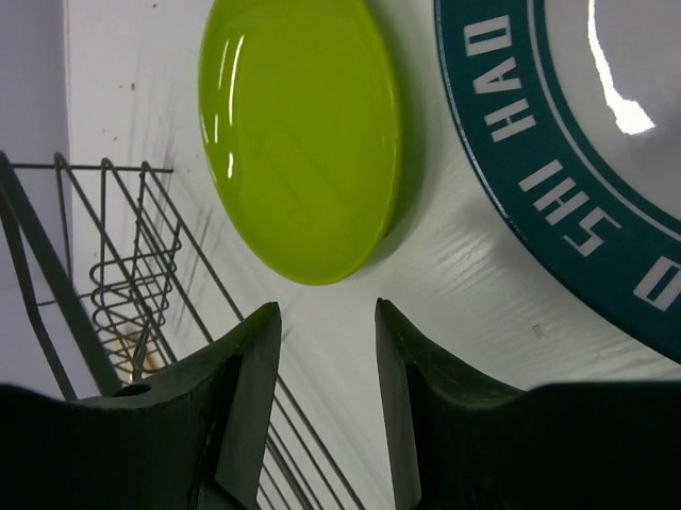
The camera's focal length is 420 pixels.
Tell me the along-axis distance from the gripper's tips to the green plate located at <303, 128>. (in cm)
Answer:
~10.2 centimeters
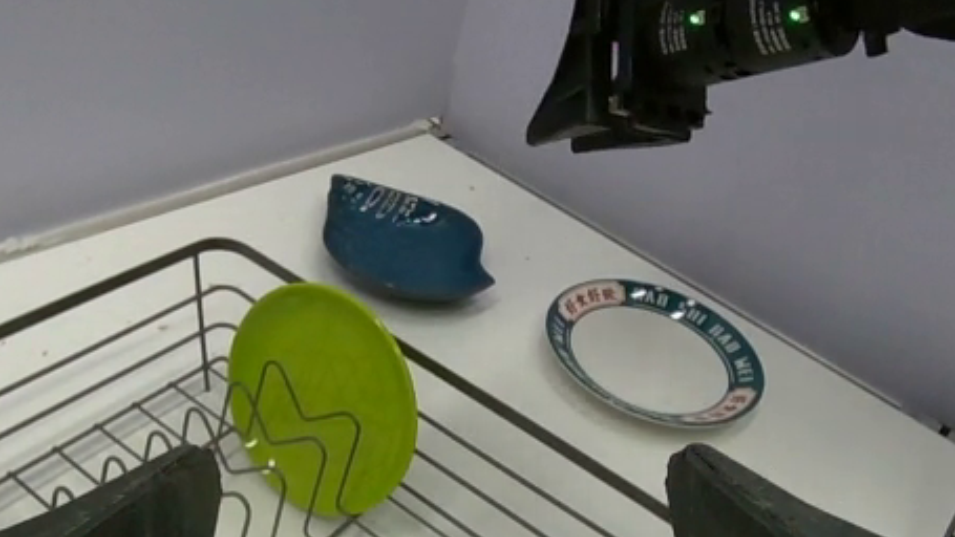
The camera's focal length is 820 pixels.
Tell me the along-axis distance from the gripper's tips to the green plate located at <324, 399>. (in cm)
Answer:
~22.4 centimeters
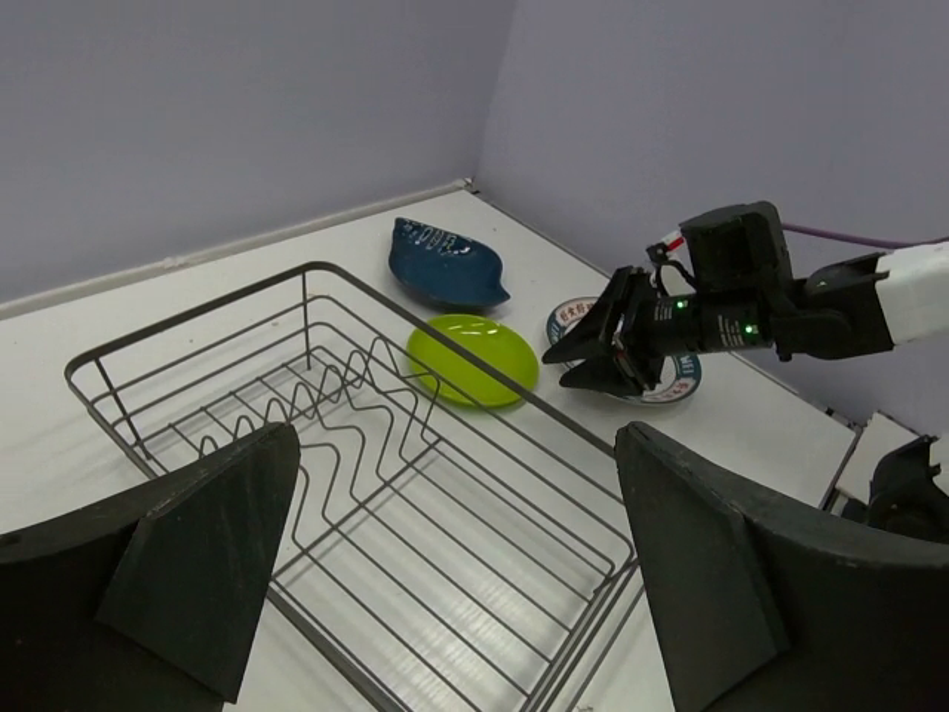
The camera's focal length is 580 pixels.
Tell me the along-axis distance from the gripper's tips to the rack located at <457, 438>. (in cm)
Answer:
~22.4 centimeters
